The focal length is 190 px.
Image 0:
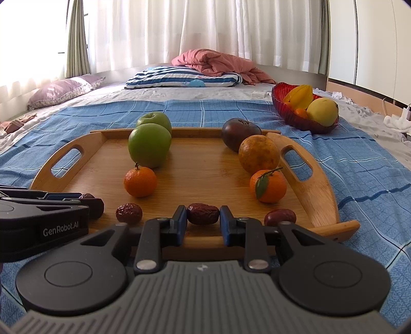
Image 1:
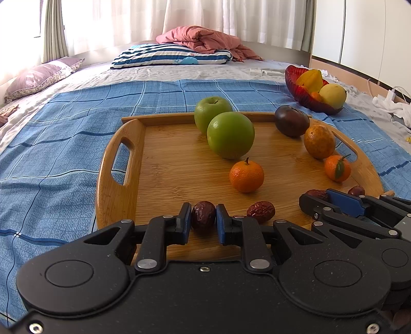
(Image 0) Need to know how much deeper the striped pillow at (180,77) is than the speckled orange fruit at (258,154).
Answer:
32.1 inches
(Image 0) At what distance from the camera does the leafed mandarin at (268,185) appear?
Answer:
7.2 inches
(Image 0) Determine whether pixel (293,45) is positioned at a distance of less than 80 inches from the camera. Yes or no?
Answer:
Yes
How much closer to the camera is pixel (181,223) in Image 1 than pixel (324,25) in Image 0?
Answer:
42.2 inches
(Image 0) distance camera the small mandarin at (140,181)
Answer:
7.6 inches
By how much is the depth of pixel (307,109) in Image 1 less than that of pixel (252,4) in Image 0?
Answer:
28.6 inches
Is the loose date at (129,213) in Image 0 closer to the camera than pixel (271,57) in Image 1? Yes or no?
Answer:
Yes
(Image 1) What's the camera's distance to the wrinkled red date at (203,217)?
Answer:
5.7 inches
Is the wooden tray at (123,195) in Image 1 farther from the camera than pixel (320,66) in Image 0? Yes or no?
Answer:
No
